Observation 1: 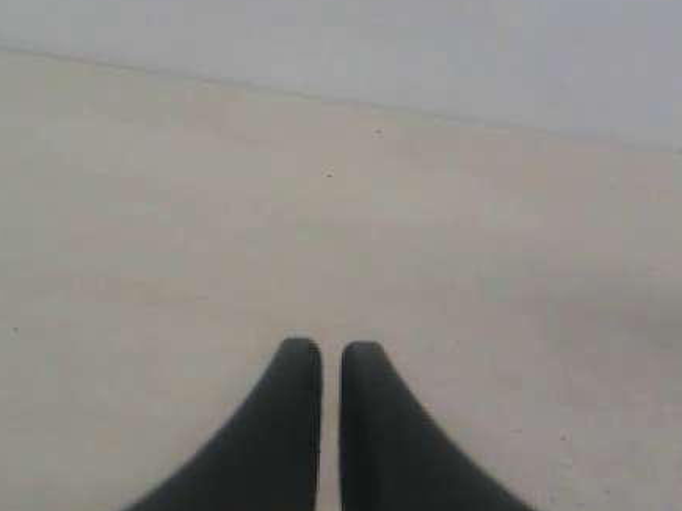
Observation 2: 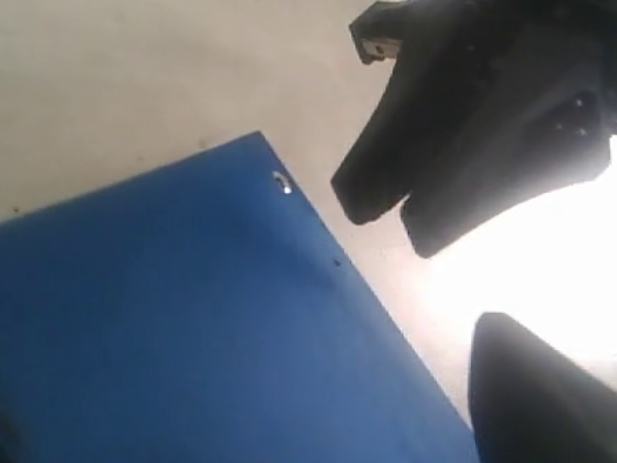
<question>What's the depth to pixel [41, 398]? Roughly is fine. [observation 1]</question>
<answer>approximately 36 cm</answer>
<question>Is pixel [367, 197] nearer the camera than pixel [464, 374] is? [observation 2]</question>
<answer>yes</answer>
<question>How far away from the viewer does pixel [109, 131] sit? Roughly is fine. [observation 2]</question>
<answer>approximately 20 cm</answer>
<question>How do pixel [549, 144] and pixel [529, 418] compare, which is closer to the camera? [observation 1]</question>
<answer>pixel [529, 418]</answer>
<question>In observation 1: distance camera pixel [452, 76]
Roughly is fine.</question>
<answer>approximately 64 cm</answer>
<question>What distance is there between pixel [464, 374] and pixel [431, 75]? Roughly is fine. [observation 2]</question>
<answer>approximately 13 cm</answer>
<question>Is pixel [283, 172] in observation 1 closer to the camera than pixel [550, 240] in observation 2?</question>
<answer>no</answer>
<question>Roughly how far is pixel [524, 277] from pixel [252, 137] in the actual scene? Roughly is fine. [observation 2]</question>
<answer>approximately 18 cm</answer>
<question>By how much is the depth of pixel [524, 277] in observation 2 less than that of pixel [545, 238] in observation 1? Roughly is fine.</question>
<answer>19 cm</answer>
